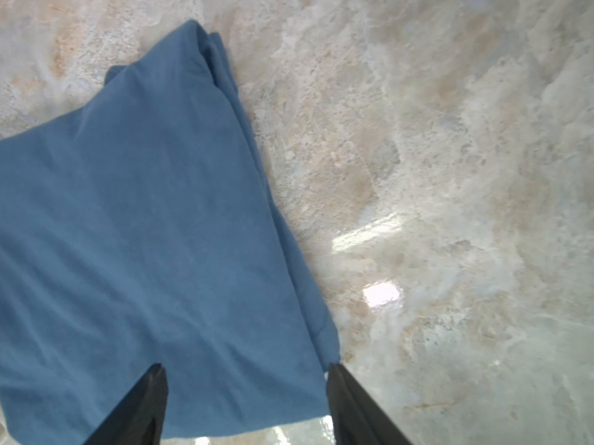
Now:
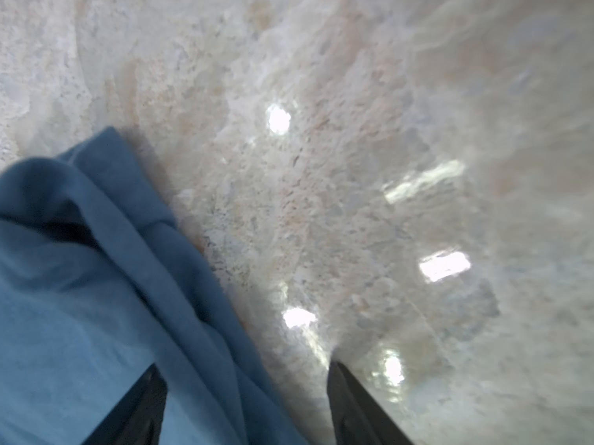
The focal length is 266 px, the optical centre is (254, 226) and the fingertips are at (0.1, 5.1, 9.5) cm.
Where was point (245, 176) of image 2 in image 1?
[284, 78]
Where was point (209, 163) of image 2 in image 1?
[265, 69]
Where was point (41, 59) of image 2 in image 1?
out of view
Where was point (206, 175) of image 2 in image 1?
[262, 75]
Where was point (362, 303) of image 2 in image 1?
[336, 157]
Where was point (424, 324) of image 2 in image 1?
[365, 170]
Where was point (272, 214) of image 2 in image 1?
[295, 101]
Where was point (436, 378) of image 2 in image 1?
[370, 206]
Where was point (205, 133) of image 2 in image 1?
[267, 51]
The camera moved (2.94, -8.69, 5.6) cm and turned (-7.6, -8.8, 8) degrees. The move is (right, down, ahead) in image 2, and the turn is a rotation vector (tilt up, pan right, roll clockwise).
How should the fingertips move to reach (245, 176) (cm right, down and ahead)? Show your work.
Match in image 1: (284, 78)
Lens distortion: small, but non-square pixels can throw off triangulation
Depth ≈ 7.9 cm
Right of the camera = (x - centre x) × depth / focal length = (245 - 254) × 7.9 / 266 = -0.3 cm
Down from the camera = (y - centre y) × depth / focal length = (176 - 226) × 7.9 / 266 = -1.5 cm
From the fingertips = (right, down, depth) - fingertips = (-0.3, -1.5, 7.9) - (0.1, 5.1, 9.5) = (-0.4, -6.6, -1.6) cm
Is that point where the fingertips would close? no
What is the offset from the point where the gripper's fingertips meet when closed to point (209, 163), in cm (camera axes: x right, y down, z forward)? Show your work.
Match in image 1: (265, 69)
Lens distortion: small, but non-square pixels can throw off triangulation
Depth ≈ 8.1 cm
Right of the camera = (x - centre x) × depth / focal length = (209 - 254) × 8.1 / 266 = -1.4 cm
Down from the camera = (y - centre y) × depth / focal length = (163 - 226) × 8.1 / 266 = -1.9 cm
From the fingertips = (right, down, depth) - fingertips = (-1.4, -1.9, 8.1) - (0.1, 5.1, 9.5) = (-1.5, -7.0, -1.4) cm
Is that point where the fingertips would close? no
